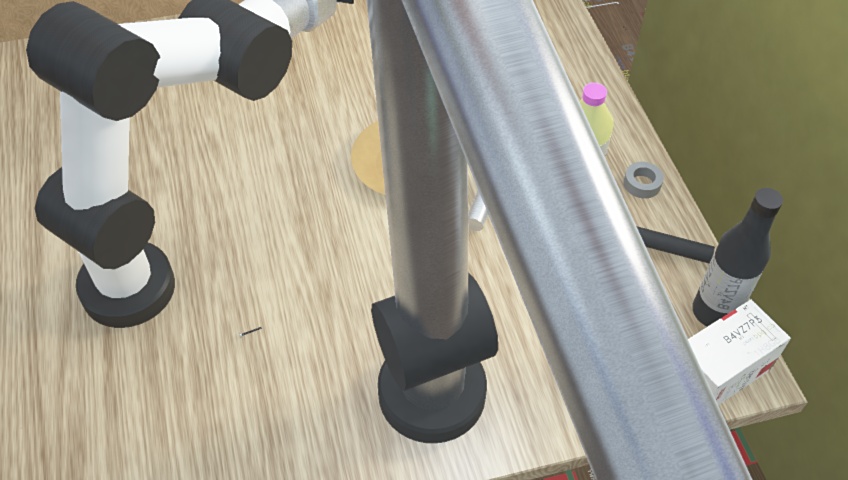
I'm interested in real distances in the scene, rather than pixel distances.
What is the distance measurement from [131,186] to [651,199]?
2.452 feet

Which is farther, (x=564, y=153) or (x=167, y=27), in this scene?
(x=167, y=27)

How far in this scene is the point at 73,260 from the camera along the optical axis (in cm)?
125.1

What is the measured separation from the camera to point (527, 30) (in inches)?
21.83

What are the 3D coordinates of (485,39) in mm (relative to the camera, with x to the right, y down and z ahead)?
(36, -119, 548)

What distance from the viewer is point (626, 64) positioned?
7.999 feet

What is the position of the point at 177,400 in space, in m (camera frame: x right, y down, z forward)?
(-0.301, 0.196, 1.127)

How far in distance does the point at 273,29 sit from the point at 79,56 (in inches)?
8.39

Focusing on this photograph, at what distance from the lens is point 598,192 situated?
1.704ft

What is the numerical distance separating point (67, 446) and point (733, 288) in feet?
2.681

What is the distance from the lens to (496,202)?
0.538 meters

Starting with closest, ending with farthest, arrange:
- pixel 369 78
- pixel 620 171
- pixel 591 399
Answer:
pixel 591 399 < pixel 620 171 < pixel 369 78

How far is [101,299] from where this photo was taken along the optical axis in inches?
46.15

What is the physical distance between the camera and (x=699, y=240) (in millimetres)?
1278

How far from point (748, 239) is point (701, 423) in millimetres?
636

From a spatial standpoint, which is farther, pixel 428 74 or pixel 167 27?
pixel 167 27

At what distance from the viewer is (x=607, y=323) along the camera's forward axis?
1.613 ft
